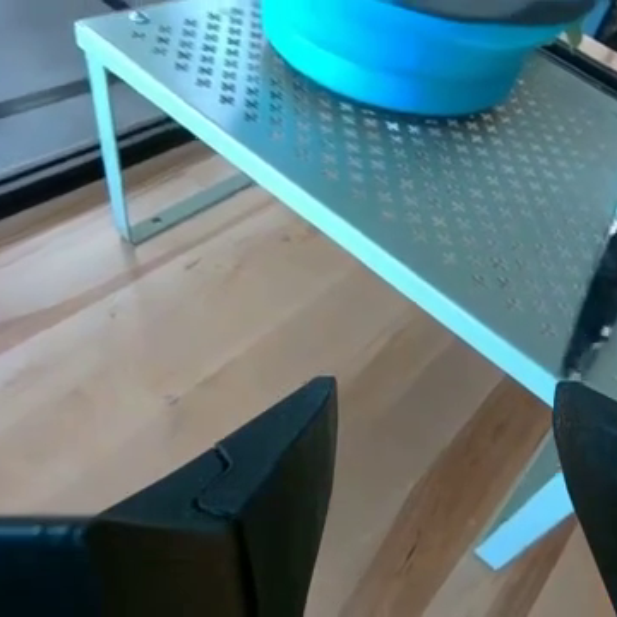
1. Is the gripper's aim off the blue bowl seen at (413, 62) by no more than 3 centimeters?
No.
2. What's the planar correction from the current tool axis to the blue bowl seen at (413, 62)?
Left 0.2 centimeters and up 7.5 centimeters.
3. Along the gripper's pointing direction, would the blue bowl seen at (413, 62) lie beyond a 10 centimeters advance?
Yes.
